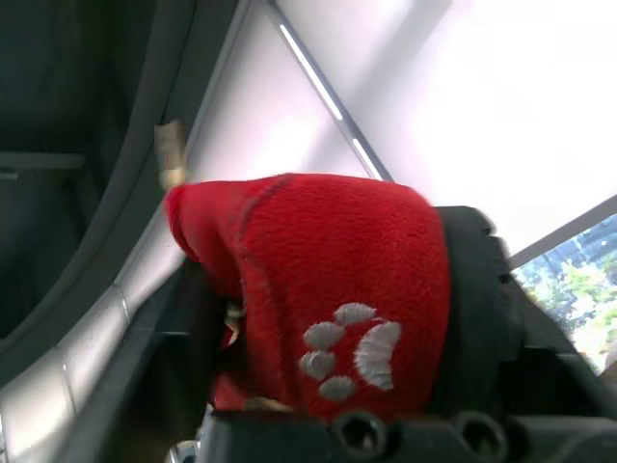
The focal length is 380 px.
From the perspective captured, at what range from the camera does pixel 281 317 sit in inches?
2.56

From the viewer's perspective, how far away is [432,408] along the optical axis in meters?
0.065

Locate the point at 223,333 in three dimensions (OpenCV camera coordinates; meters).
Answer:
(-0.017, 0.021, 0.077)

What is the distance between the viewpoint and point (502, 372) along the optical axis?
0.215ft

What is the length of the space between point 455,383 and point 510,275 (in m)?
0.023

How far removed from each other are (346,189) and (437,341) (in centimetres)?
3.2

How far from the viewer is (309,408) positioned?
6.6 centimetres

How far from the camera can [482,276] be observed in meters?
0.068

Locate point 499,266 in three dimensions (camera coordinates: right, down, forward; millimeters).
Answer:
(36, 7, 70)

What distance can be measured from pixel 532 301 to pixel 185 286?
7.0 cm

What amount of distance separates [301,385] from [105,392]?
0.034 metres

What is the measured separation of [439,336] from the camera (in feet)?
0.213

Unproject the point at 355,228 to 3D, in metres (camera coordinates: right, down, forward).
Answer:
(0.008, 0.000, 0.067)

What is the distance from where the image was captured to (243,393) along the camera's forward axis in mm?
72

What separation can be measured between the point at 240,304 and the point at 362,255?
0.089 feet

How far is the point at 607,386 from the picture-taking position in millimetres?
61

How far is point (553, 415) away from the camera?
6.4 centimetres
